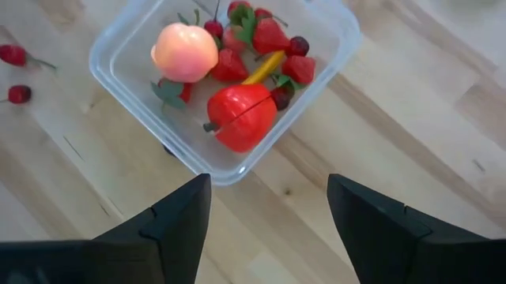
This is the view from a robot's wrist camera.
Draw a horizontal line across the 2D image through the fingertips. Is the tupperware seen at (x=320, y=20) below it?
No
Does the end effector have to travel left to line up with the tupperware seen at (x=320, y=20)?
No
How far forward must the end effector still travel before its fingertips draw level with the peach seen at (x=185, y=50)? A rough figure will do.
About 13 centimeters
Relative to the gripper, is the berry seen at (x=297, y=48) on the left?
No
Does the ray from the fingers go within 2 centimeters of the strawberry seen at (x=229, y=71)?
No
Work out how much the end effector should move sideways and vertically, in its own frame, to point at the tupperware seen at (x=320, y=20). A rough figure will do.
Right by 6 centimeters, up by 8 centimeters
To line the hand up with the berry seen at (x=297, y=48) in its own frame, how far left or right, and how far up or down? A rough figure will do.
Right by 3 centimeters, up by 5 centimeters
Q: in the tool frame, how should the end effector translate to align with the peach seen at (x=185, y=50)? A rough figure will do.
Left by 7 centimeters, up by 5 centimeters
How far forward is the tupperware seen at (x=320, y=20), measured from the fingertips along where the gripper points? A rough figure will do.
About 20 centimeters
